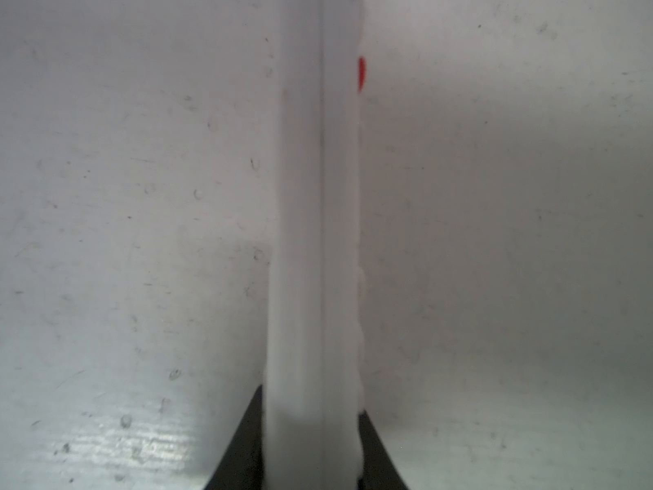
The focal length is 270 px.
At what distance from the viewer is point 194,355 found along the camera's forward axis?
99mm

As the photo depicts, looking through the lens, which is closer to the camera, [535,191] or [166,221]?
[166,221]

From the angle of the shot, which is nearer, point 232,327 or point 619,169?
point 232,327

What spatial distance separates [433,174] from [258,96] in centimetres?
8.0

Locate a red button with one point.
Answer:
(361,74)

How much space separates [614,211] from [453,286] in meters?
0.09

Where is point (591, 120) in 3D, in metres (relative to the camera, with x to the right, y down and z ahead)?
(0.128, -0.057, 0.144)

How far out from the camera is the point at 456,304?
0.404 feet

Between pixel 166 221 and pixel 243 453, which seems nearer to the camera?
pixel 243 453

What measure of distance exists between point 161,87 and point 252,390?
11.3 cm

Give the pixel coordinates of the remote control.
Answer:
(314, 212)

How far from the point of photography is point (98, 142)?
9.4 cm

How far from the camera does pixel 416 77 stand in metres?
0.12

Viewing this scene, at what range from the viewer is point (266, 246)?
0.11 metres

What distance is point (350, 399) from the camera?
81mm

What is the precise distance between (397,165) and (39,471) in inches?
6.58

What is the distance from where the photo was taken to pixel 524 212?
0.13 m

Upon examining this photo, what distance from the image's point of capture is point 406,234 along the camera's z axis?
0.12 metres

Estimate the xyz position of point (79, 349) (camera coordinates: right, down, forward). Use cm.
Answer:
(-8.7, 3.4, 9.0)
